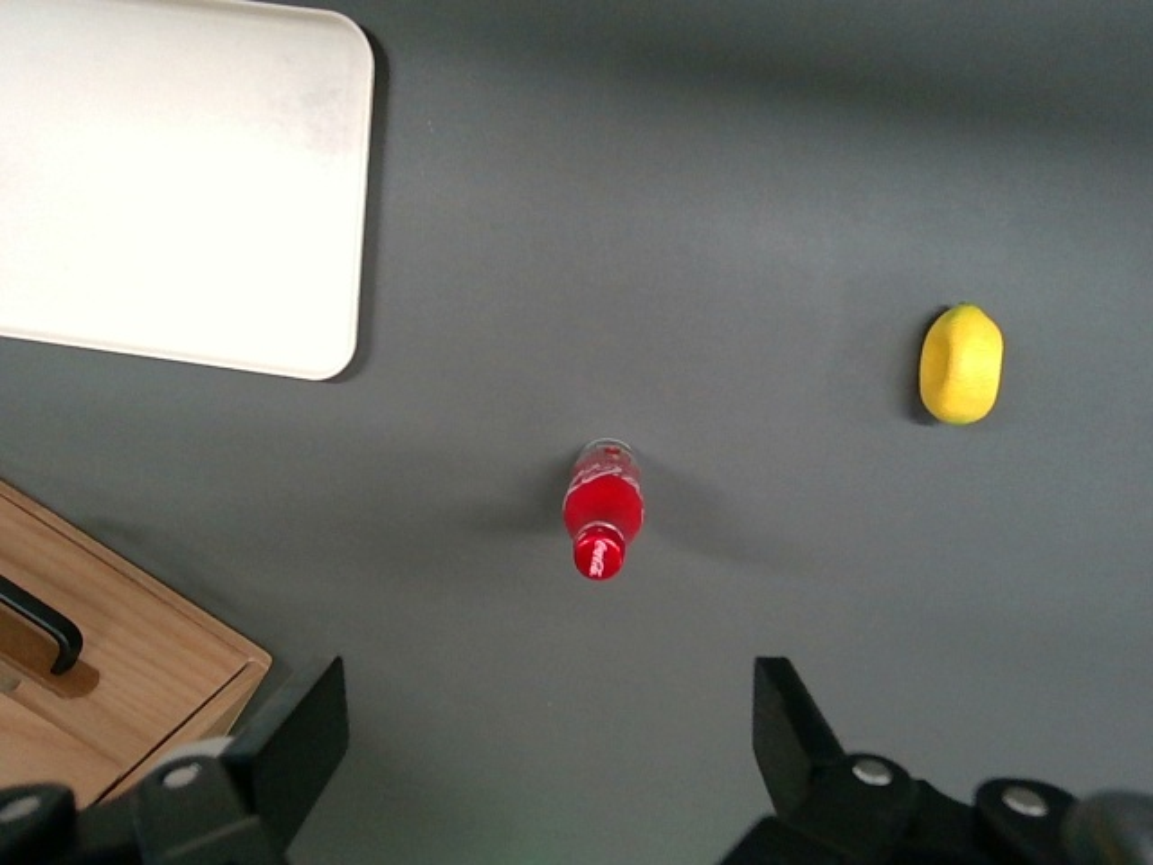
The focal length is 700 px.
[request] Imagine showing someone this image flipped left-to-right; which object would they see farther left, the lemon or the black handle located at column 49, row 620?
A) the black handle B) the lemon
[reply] B
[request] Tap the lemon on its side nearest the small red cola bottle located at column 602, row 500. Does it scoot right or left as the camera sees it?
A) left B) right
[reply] B
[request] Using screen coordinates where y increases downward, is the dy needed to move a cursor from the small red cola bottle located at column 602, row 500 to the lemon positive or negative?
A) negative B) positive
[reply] A
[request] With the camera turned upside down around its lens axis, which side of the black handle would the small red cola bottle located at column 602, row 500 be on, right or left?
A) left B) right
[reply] A
